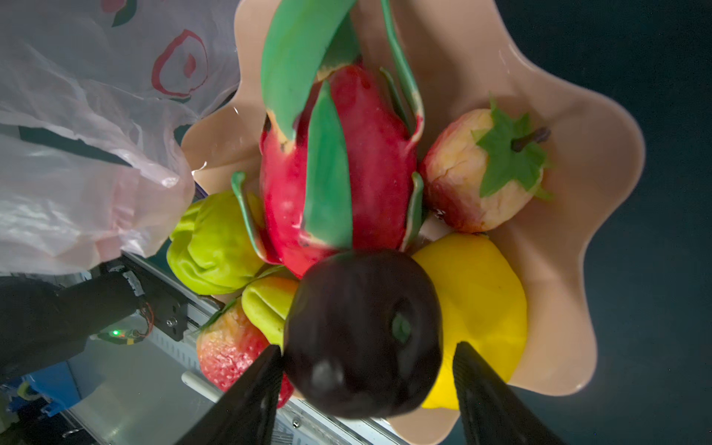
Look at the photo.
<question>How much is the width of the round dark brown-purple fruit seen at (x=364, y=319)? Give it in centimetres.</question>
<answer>5.6 centimetres.</answer>
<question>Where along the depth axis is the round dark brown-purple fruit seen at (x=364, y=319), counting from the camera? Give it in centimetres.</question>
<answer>8.0 centimetres.</answer>
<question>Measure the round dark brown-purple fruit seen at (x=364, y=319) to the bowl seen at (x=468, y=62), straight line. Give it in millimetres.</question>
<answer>118 millimetres.</answer>
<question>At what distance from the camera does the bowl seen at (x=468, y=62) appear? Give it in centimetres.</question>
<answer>11.9 centimetres.</answer>
